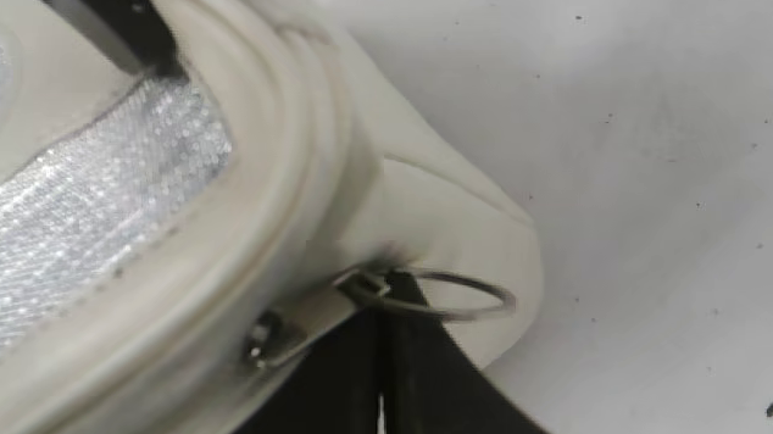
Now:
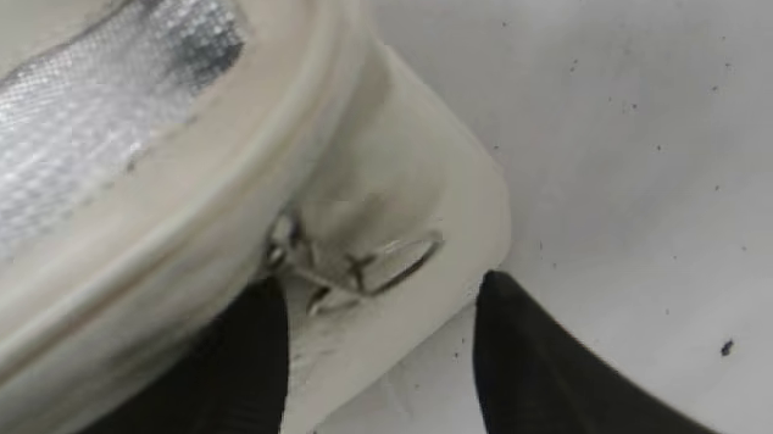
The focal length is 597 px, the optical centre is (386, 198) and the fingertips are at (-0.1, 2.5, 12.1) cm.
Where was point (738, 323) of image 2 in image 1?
out of view
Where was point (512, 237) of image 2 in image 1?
[545, 290]
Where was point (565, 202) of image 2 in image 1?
[600, 255]
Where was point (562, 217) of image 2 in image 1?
[598, 270]
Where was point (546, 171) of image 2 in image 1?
[581, 222]
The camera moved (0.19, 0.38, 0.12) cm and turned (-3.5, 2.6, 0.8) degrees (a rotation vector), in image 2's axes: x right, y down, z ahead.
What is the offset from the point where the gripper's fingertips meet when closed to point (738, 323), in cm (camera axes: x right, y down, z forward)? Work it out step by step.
Same point in image 1: out of view, so can't triangulate
Depth by eye ~ 14.6 cm
Right of the camera = (x - centre x) * depth / focal length = (738 - 386) * 14.6 / 597 = 8.6 cm
Down from the camera = (y - centre y) * depth / focal length = (323 - 198) * 14.6 / 597 = 3.1 cm
From the fingertips = (right, down, depth) - fingertips = (8.6, 3.1, 14.6) - (-0.1, 2.5, 12.1) = (8.7, 0.6, 2.5) cm
Between the fingers? no
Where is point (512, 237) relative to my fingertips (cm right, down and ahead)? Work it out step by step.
Same point in image 1: (545, 290)
Lens distortion: small
Without the rotation = (545, 290) rotated by (3.5, -2.6, -0.8) degrees = (516, 250)
Disparity in y = 250 - 237 = 13 px
Pixels from centre = 250 - 198 = 52 px
Depth = (focal length * move down - pixels from centre * move ahead) / disparity = (597 * 0.38 - 52 * 0.12) / 13 = (226.86 - 6.24) / 13 = 220.62 / 13 = 17.0 cm
Right of the camera = (x - centre x) * depth / focal length = (512 - 386) * 17.0 / 597 = 3.6 cm
Down from the camera = (y - centre y) * depth / focal length = (237 - 198) * 17.0 / 597 = 1.1 cm
From the fingertips = (right, down, depth) - fingertips = (3.6, 1.1, 17.0) - (-0.1, 2.5, 12.1) = (3.7, -1.4, 4.9) cm
Between the fingers? no
